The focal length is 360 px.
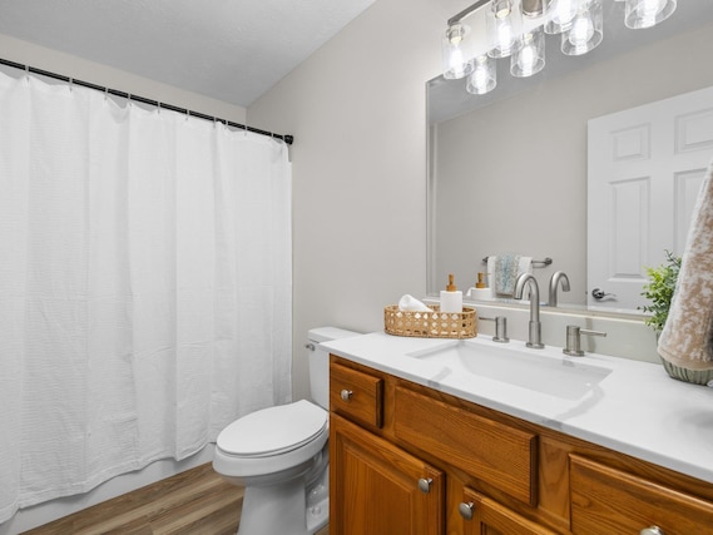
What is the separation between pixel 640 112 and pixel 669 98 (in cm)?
6

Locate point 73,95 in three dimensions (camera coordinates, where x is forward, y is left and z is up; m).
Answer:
(1.62, 1.29, 0.78)

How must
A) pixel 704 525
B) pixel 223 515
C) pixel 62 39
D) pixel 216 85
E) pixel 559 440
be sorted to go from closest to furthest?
pixel 704 525 → pixel 559 440 → pixel 223 515 → pixel 62 39 → pixel 216 85

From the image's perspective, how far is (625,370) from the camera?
3.09 ft

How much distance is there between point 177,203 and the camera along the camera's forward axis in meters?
1.89

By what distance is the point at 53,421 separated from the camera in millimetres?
1575

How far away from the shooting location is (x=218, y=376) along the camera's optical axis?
204 cm

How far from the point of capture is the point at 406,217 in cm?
164

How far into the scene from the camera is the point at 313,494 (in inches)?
64.5

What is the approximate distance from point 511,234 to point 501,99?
1.64 ft

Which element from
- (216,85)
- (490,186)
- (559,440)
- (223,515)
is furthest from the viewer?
(216,85)

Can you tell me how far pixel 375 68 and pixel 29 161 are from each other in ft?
5.24

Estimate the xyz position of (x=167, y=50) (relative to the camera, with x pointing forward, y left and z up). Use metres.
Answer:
(2.06, 1.09, 1.25)

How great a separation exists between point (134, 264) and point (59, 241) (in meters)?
0.31

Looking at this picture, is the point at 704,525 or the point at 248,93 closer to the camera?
the point at 704,525

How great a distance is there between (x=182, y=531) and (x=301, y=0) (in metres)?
2.47

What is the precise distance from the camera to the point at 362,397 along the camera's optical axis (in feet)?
3.51

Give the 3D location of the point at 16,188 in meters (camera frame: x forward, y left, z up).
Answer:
(1.48, 1.41, 0.33)

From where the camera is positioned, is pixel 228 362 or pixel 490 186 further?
pixel 228 362

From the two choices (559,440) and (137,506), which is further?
(137,506)

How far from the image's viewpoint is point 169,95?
2.44m

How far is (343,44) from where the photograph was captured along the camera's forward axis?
1.94m

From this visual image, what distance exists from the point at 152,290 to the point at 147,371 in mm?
413
